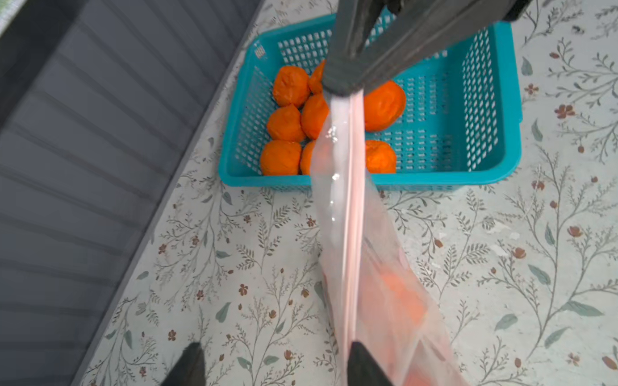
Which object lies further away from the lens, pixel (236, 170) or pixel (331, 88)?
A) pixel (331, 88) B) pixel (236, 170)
B)
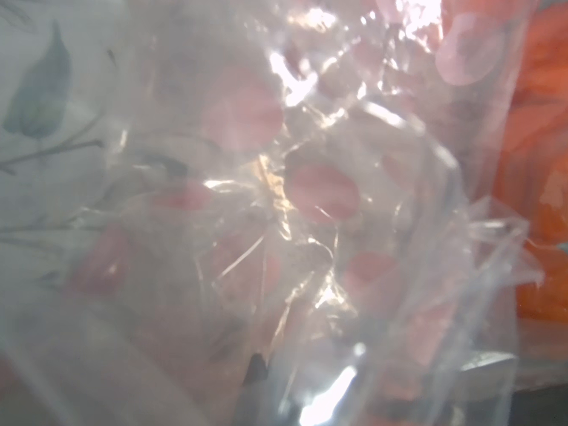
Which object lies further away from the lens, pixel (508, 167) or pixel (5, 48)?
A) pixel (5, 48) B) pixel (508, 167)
B)
